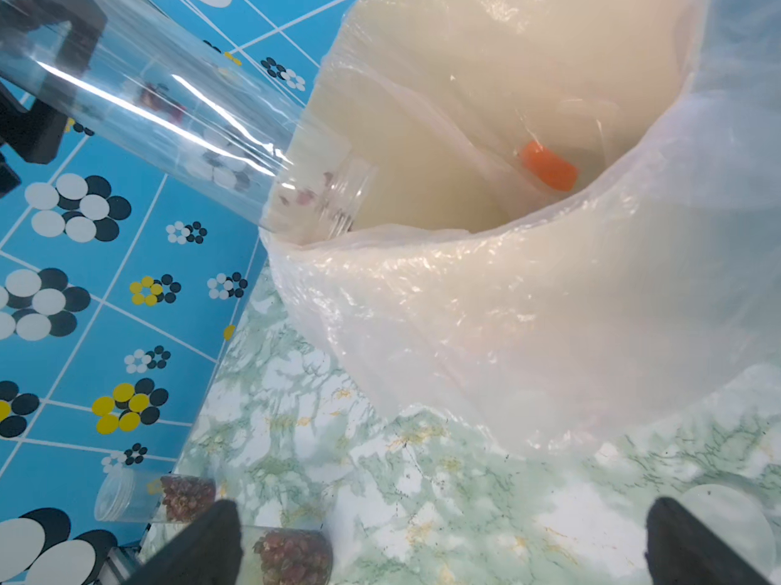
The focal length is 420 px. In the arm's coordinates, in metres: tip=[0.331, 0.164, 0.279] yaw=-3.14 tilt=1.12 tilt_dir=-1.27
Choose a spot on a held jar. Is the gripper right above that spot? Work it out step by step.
Held jar: pixel (145, 91)
Where the gripper would land: (641, 558)
Gap right in the picture ~ -0.116 m
Gap up in the picture ~ 0.160 m
Picture right, in the arm's axes = (cos(yaw), sin(yaw)) = (cos(-3.14), sin(-3.14)) = (-1.000, -0.002)
Picture up, in the arm's axes = (-sin(yaw), cos(yaw)) = (0.002, -1.000)
Move = gap right * picture right + gap up * picture up = -0.116 * (-1.000, -0.002) + 0.160 * (0.002, -1.000) = (0.116, -0.160) m
New position = tip + move = (0.331, 0.164) + (0.116, -0.160) = (0.447, 0.004) m
Length of the move = sqrt(0.116**2 + (-0.160)**2) = 0.198 m
Lined up (within 0.02 m)? 0.198 >= 0.02, so no
